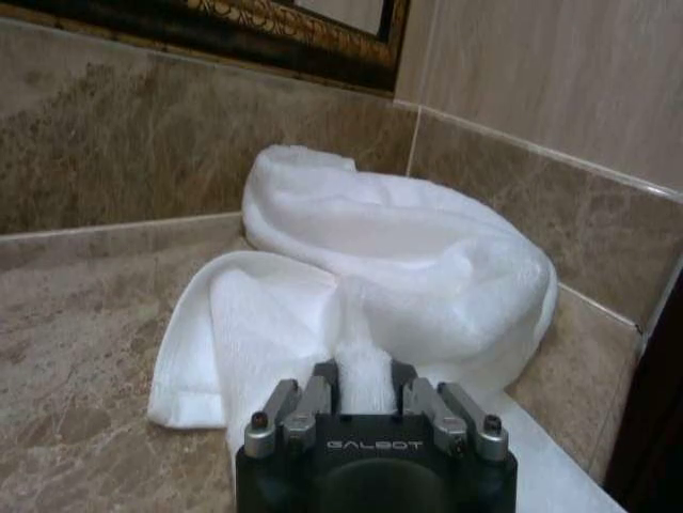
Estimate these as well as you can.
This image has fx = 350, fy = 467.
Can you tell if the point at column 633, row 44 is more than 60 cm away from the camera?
No.
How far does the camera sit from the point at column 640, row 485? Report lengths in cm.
40.6 cm.
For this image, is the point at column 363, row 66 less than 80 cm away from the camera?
Yes.
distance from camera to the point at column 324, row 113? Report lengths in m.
0.436 m.
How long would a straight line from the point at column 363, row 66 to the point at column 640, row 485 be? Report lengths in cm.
50.5 cm.
